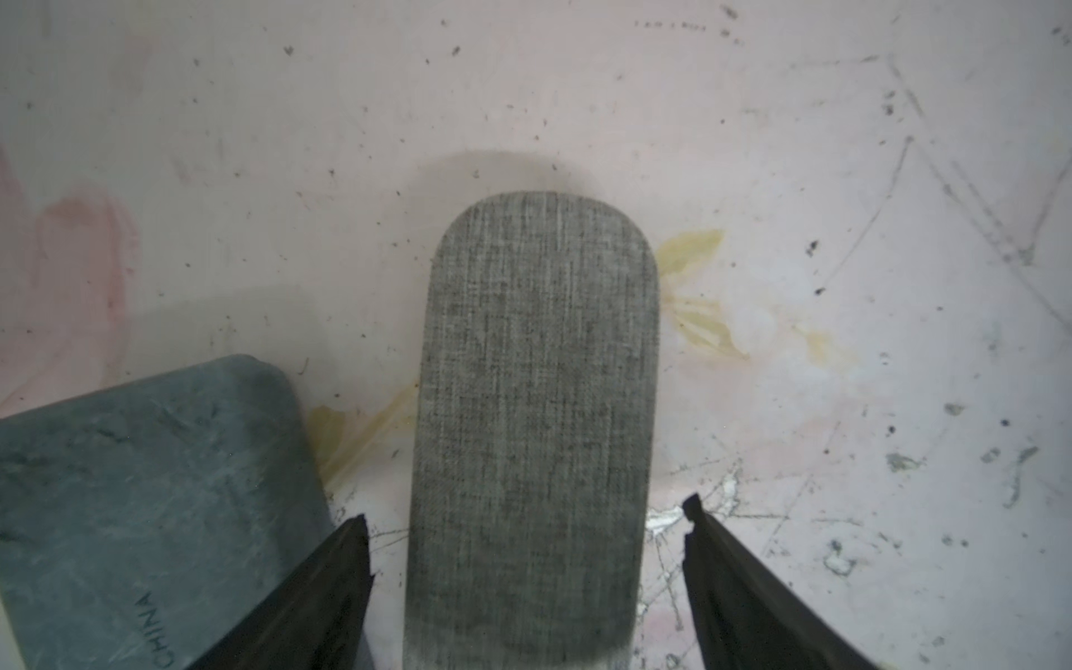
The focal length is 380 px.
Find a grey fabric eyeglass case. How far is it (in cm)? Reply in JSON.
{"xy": [534, 406], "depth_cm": 9.0}
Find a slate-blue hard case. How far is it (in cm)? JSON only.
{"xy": [146, 492], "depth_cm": 9.2}
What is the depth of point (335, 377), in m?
0.12
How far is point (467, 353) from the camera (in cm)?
9.1
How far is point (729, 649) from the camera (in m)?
0.08
